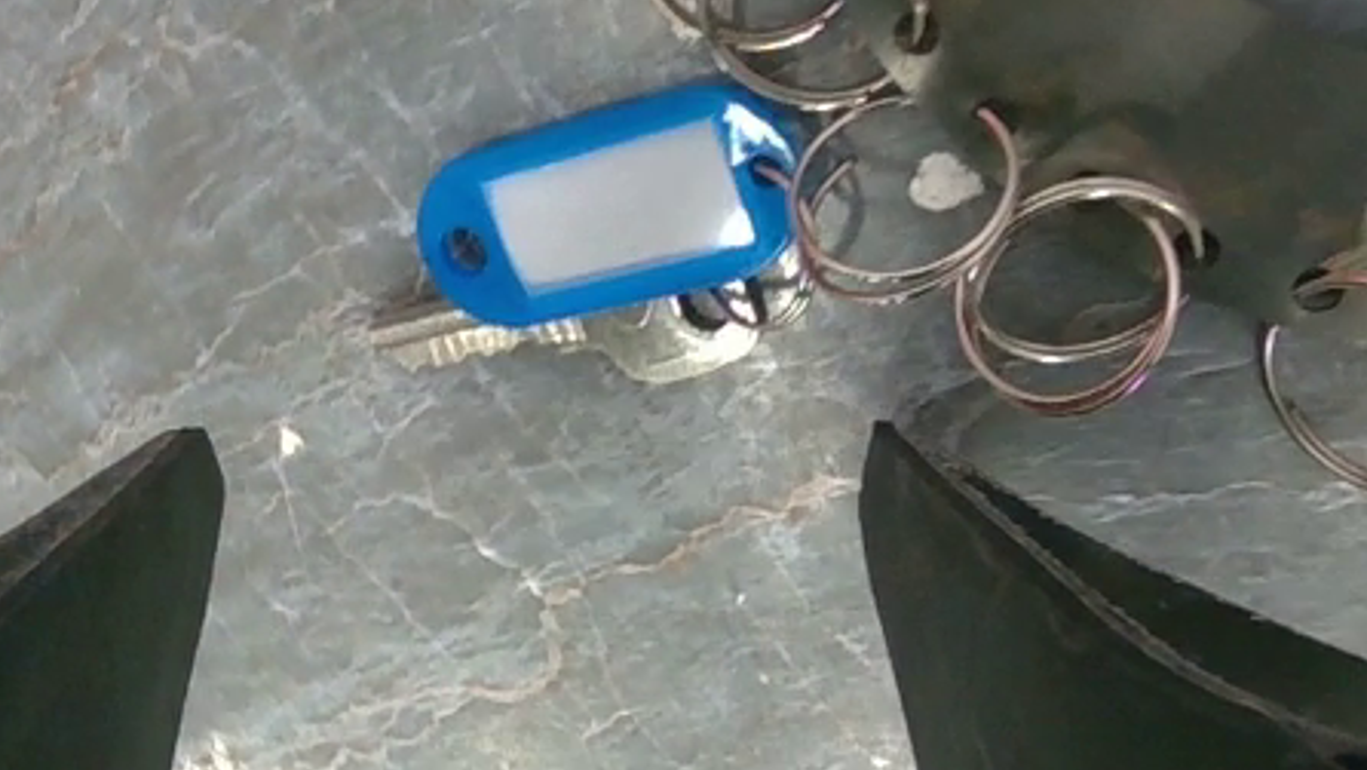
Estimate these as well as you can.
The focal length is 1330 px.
Query: Relative to the silver key near (424, 335), how far left/right, up/down and forward/back is the blue key near (605, 213), using the camera's directions?
(a) right by 2.3 cm / up by 1.4 cm / back by 2.3 cm
(b) left by 2.3 cm / up by 1.4 cm / back by 2.3 cm
Result: (a) right by 2.3 cm / up by 1.4 cm / back by 2.3 cm
Query: Is the blue key near (605, 213) less broad than 1 cm?
(a) Yes
(b) No
Result: (b) No
